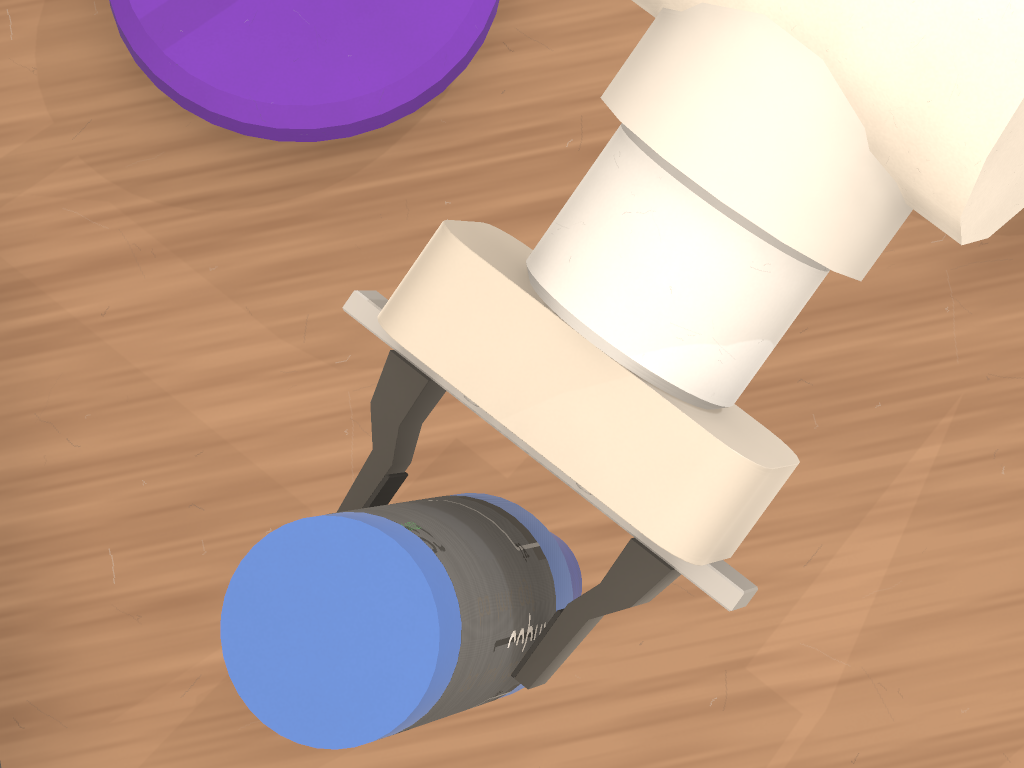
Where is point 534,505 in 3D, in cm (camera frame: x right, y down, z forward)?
(0.6, 3.4, 97.3)

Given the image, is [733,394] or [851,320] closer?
[733,394]

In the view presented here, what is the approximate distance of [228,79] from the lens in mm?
1005

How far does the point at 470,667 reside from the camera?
2.604 feet

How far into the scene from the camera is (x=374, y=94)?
1.00m

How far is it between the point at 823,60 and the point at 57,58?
32.4 centimetres

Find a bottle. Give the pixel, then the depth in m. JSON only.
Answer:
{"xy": [390, 615], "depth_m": 0.771}

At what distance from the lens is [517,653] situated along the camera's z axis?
82.7cm

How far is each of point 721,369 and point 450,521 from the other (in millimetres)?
72

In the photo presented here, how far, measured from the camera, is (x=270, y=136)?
3.315 ft

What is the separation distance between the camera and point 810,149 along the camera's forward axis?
0.78 metres

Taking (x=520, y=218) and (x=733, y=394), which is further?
(x=520, y=218)

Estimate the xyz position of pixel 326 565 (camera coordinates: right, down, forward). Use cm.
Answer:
(-4.1, 4.0, 77.5)

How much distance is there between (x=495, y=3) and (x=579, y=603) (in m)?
0.26

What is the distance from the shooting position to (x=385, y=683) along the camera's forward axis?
0.77m

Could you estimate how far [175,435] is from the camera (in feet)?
3.22

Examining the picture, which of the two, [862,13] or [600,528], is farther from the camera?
[600,528]

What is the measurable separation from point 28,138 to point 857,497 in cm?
26.1
